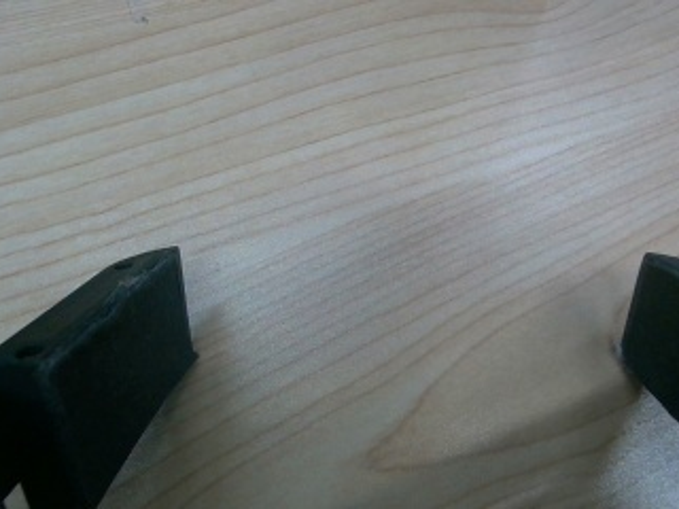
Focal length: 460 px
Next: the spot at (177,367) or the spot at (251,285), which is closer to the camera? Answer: spot at (177,367)
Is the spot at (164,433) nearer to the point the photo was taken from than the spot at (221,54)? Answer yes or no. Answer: yes
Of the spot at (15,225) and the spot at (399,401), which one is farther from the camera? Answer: spot at (15,225)
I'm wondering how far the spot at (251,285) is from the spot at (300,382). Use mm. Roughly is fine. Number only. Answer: 25
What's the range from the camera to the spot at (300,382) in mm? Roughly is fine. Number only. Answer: 97
